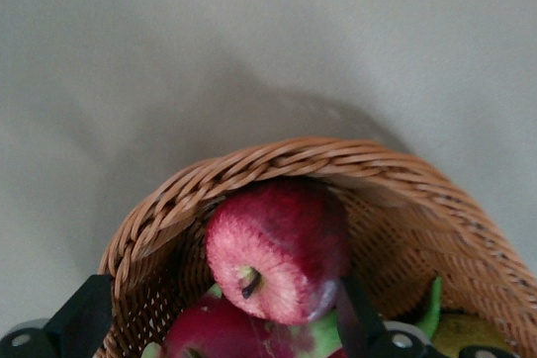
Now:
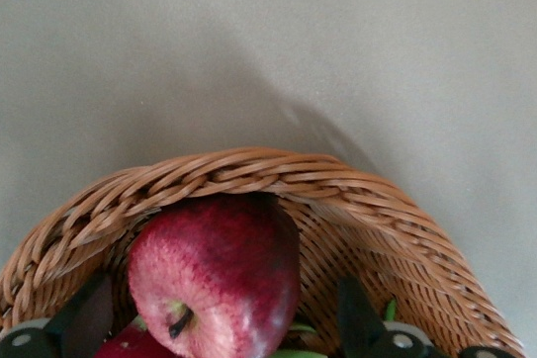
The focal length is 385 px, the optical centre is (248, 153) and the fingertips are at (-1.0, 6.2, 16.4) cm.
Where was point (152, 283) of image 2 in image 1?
[226, 252]
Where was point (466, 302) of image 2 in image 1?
[503, 267]
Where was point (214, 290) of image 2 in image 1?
[277, 252]
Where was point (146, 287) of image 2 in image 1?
[221, 256]
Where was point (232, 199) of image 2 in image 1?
[287, 181]
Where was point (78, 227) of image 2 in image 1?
[166, 211]
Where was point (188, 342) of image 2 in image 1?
[258, 301]
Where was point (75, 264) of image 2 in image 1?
[159, 245]
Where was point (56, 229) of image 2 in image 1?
[149, 213]
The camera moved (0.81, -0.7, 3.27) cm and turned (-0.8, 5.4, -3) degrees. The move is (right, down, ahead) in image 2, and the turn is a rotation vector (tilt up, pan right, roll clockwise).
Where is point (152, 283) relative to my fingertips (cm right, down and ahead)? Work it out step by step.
Match in image 1: (226, 252)
Lens distortion: small
With the camera's turn undone = (226, 252) rotated by (0.8, -5.4, 3) degrees = (184, 245)
Parallax in y = 245 - 283 = -38 px
Pixels from centre = 245 - 153 = 92 px
Depth = (focal length · move down - pixels from centre · move ahead) / parallax = (385 · (-0.7) - 92 · 3.27) / (-38) = (-269.5 - 300.84) / (-38) = -570.34 / (-38) = 15.0 cm
Right of the camera = (x - centre x) · depth / focal length = (152 - 248) · 15.0 / 385 = -3.7 cm
Down from the camera = (y - centre y) · depth / focal length = (283 - 153) · 15.0 / 385 = 5.1 cm
Offset = (right, down, depth) - fingertips = (-3.7, 5.1, 15.0) - (-1.0, 6.2, 16.4) = (-2.7, -1.1, -1.4) cm
Would the fingertips close on that exact spot? maybe
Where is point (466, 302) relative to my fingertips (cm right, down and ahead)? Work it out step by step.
Match in image 1: (503, 267)
Lens distortion: small
With the camera's turn undone = (503, 267) rotated by (0.8, -5.4, 3) degrees = (447, 267)
Parallax in y = 267 - 302 = -35 px
Pixels from centre = 267 - 153 = 114 px
Depth = (focal length · move down - pixels from centre · move ahead) / parallax = (385 · (-0.7) - 114 · 3.27) / (-35) = (-269.5 - 372.78) / (-35) = -642.28 / (-35) = 18.4 cm
Right of the camera ≈ 10.6 cm
Down from the camera ≈ 7.2 cm
Offset = (right, down, depth) - fingertips = (10.6, 7.2, 18.4) - (-1.0, 6.2, 16.4) = (11.6, 1.0, 2.0) cm
Would the fingertips close on that exact spot? no
